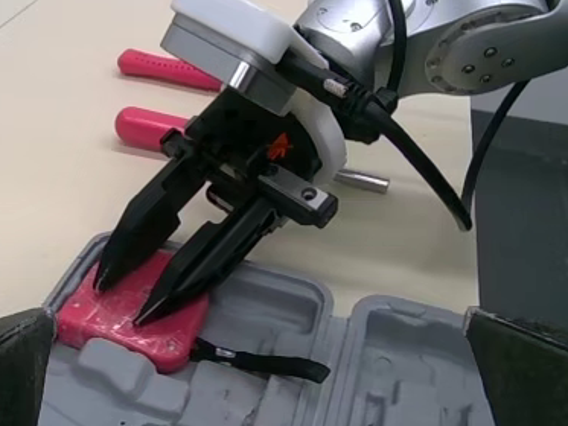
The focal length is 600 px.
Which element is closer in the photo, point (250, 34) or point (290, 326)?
point (250, 34)

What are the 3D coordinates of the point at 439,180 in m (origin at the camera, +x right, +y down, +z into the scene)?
(0.068, -0.014, 0.277)

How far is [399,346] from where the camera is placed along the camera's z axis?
267 millimetres

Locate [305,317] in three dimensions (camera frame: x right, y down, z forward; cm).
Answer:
(1.0, 4.7, 26.8)

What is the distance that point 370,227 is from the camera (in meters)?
0.344

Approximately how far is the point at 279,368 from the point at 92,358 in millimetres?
75

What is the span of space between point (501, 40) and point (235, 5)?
0.387ft

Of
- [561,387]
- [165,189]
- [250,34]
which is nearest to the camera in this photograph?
[561,387]

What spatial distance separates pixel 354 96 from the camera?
0.238 meters

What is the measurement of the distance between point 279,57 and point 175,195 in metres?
0.078

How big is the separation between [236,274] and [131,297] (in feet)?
0.166

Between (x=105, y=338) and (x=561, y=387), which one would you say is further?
(x=105, y=338)

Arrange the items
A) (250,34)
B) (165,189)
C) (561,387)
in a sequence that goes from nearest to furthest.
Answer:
(561,387)
(250,34)
(165,189)

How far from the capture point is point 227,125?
0.849ft

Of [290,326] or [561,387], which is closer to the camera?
[561,387]

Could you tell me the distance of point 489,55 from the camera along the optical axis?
0.897ft

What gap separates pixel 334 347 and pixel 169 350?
67 millimetres

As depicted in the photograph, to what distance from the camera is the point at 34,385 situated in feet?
0.275

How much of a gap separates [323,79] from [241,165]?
4.9 cm

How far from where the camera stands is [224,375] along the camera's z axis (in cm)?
24.3

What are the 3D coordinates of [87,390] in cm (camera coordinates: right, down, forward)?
(-7.8, 7.1, 22.7)

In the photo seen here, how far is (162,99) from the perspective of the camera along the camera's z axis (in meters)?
0.435

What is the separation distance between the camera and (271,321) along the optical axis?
0.270 meters
